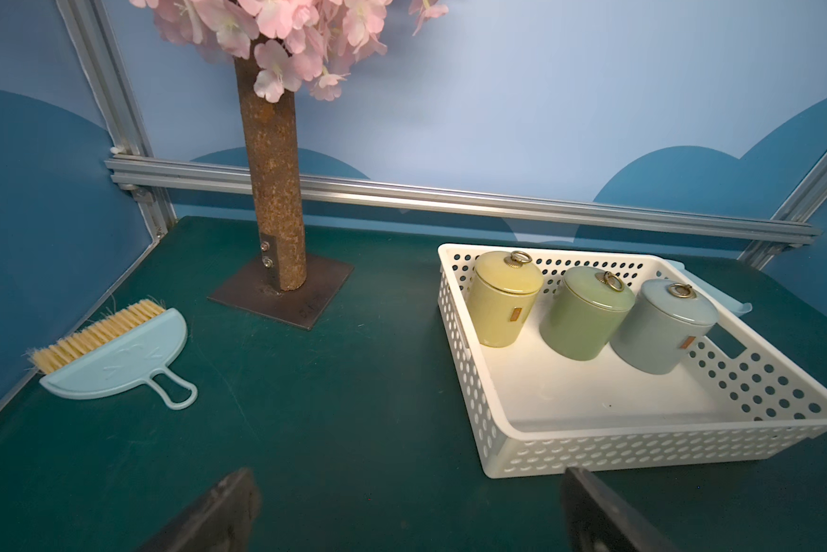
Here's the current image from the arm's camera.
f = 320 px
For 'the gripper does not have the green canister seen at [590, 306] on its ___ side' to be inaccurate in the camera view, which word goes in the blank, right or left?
right
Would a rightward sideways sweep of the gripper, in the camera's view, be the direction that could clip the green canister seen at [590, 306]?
yes
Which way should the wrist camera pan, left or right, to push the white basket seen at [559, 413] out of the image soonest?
left
